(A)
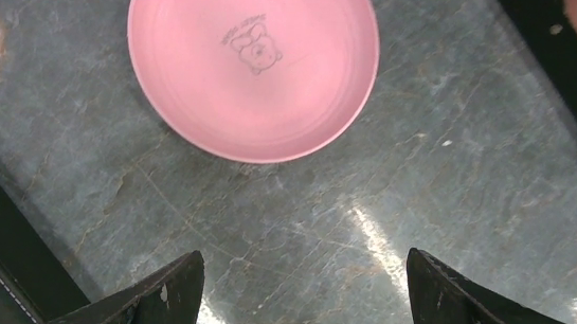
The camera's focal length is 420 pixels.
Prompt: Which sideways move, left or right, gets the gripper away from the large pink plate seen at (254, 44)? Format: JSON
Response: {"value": "right"}

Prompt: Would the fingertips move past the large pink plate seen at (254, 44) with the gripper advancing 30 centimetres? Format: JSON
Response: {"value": true}

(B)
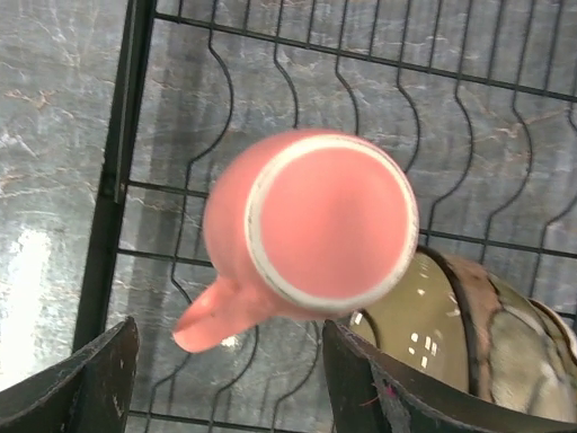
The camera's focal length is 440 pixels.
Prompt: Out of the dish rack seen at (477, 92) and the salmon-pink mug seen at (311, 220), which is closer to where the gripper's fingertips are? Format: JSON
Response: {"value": "salmon-pink mug"}

